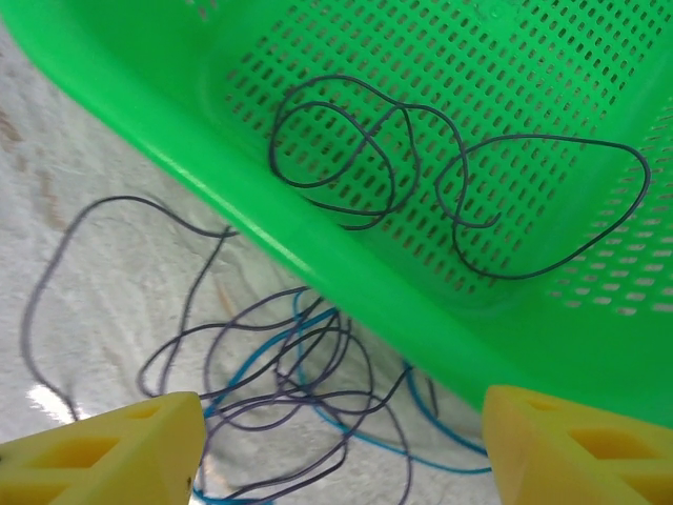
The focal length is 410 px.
Is the green basket at (187,78) left or right of the gripper, and by how much (inches)? Format: JSON Use signs: + is right.
=> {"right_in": -2.8}
Gripper frame: the green basket at (187,78)'s up/down offset from the tool axis (inches)? Format: JSON Count up as positive.
=> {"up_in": 2.5}
How far should the end effector advance along its axis to be level with the green basket at (187,78) (inches)? Format: JSON
=> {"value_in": 5.6}
